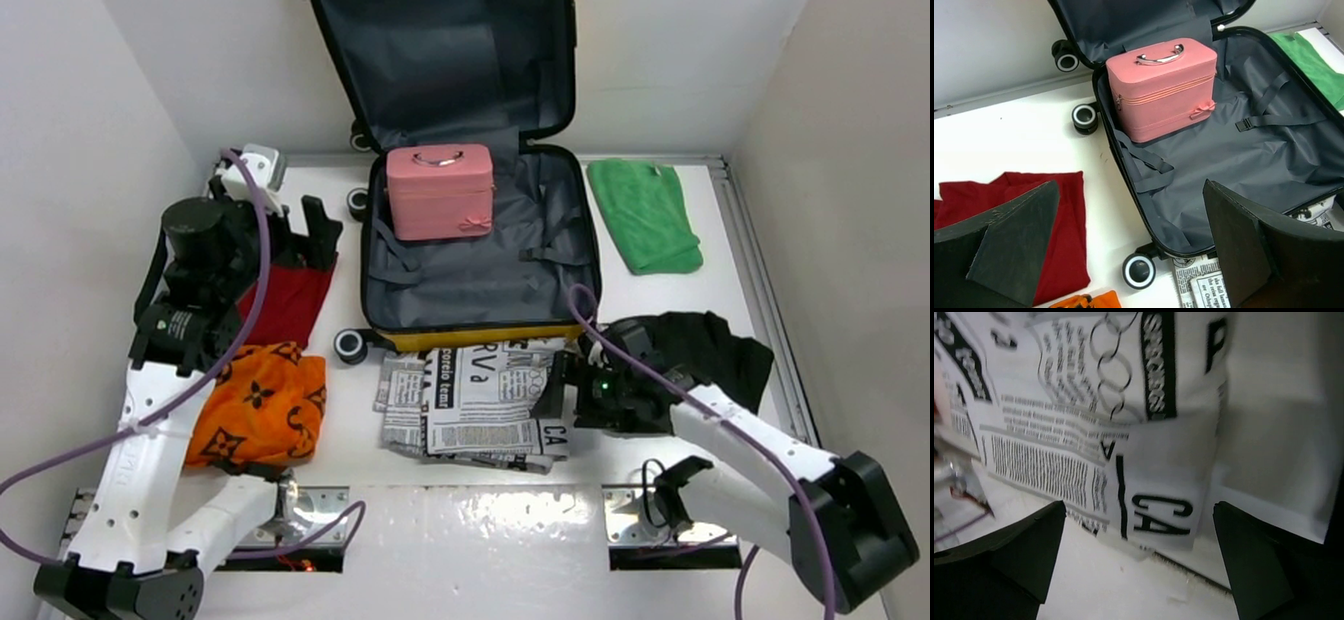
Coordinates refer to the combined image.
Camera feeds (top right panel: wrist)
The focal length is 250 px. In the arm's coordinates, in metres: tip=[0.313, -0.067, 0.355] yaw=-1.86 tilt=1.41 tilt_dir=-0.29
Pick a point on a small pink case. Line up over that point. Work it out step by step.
Small pink case: at (1161, 87)
Where the gripper would land: (1132, 260)
Offset right in the picture: about 0.049 m
Offset up in the picture: about 0.269 m
Picture right, in the arm's axes = (cos(yaw), sin(yaw)) = (cos(-1.86), sin(-1.86)) = (-0.285, -0.958)
Picture up, in the arm's axes = (-sin(yaw), cos(yaw)) = (0.958, -0.285)
Move = offset right * picture right + offset up * picture up = 0.049 * (-0.285, -0.958) + 0.269 * (0.958, -0.285) = (0.244, -0.124) m
Goal = tip + move = (0.313, -0.067) + (0.244, -0.124) = (0.557, -0.191) m
Length of the move = sqrt(0.244^2 + (-0.124)^2) = 0.274 m
Lined up before moving (within 0.02 m)? 0.274 >= 0.02, so no
